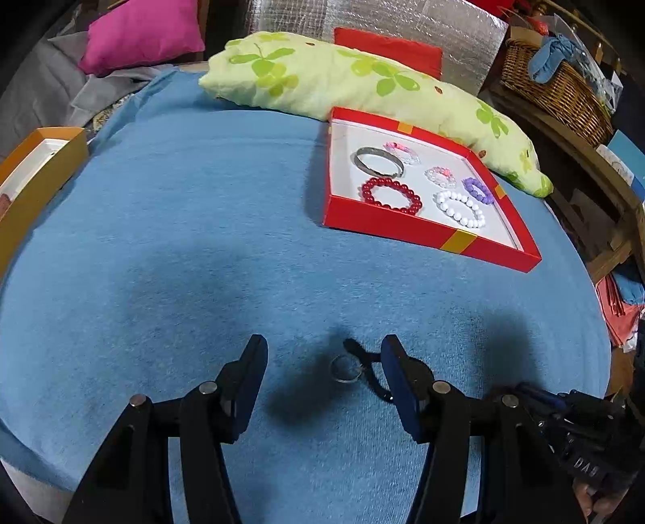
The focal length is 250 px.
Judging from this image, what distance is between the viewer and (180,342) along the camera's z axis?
0.130 m

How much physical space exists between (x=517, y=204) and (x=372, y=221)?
1.267ft

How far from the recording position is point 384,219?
0.622 ft

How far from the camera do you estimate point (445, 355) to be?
0.156m

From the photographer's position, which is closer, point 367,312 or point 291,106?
point 367,312

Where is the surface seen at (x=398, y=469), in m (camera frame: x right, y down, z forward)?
(0.047, 0.117, 0.112)

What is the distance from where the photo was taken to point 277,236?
188mm

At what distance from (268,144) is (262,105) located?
0.470 ft

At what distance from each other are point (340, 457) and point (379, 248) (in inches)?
6.20

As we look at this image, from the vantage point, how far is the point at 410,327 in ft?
0.538

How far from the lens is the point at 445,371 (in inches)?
5.88

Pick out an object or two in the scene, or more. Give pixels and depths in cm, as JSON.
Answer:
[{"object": "shallow red box", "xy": [386, 227], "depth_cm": 19.7}, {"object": "blue cloth", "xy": [201, 241], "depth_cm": 17.2}, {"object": "black clip", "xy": [369, 373], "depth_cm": 14.2}]

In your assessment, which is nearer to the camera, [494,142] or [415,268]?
[415,268]

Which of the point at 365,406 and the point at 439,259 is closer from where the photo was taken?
the point at 365,406

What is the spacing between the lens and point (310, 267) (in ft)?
0.582

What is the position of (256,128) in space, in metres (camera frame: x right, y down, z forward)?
(-0.094, -0.212, 0.298)

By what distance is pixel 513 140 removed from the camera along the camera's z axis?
34.7 centimetres

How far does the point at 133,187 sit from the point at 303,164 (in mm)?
193
